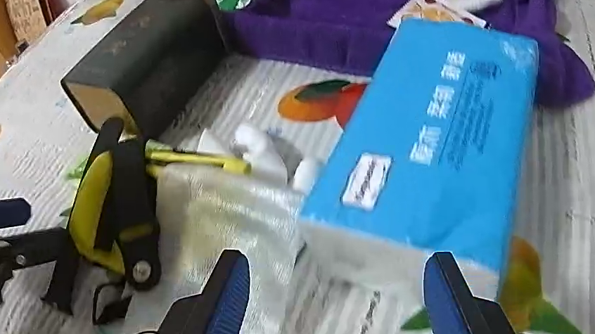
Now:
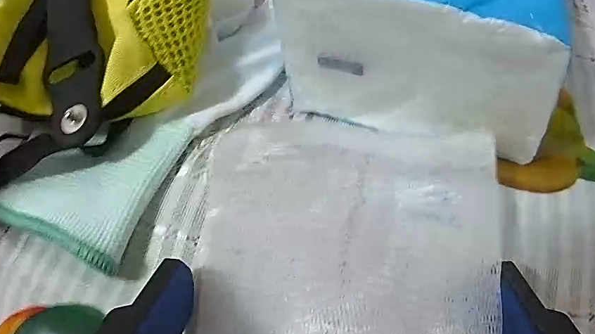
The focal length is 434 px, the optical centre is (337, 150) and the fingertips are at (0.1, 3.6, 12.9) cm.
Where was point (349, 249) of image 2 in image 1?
out of view
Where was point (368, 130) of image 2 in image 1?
[372, 296]
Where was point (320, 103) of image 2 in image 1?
[338, 273]
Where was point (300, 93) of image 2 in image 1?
[322, 265]
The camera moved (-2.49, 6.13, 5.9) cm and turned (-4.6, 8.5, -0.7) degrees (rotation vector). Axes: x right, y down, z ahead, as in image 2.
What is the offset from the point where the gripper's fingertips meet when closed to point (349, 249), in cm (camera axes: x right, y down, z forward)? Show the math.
Match in image 1: out of view, so can't triangulate
Estimated depth: about 12.4 cm
Right of the camera = (x - centre x) * depth / focal length = (349 - 337) * 12.4 / 434 = 0.3 cm
Down from the camera = (y - centre y) * depth / focal length = (249 - 150) * 12.4 / 434 = 2.8 cm
Offset = (right, down, depth) - fingertips = (0.3, 2.8, 12.4) - (0.1, 3.6, 12.9) = (0.2, -0.8, -0.5) cm
Would the fingertips close on that exact spot? yes
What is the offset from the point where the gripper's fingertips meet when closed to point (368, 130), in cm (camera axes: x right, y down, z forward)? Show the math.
Match in image 1: (372, 296)
Lens distortion: small
Without the rotation = (372, 296) rotated by (4.6, -8.5, 0.7) degrees = (306, 258)
Parallax in y = 258 - 130 = 128 px
Pixels from centre = 258 - 150 = 108 px
Depth = (focal length * move down - pixels from centre * move ahead) / parallax = (434 * 6.13 - 108 * 5.9) / 128 = (2660.42 - 637.2) / 128 = 2023.22 / 128 = 15.8 cm
Right of the camera = (x - centre x) * depth / focal length = (368 - 337) * 15.8 / 434 = 1.1 cm
Down from the camera = (y - centre y) * depth / focal length = (130 - 150) * 15.8 / 434 = -0.7 cm
Offset = (right, down, depth) - fingertips = (1.1, -0.7, 15.8) - (0.1, 3.6, 12.9) = (1.0, -4.3, 2.9) cm
Would the fingertips close on that exact spot? no
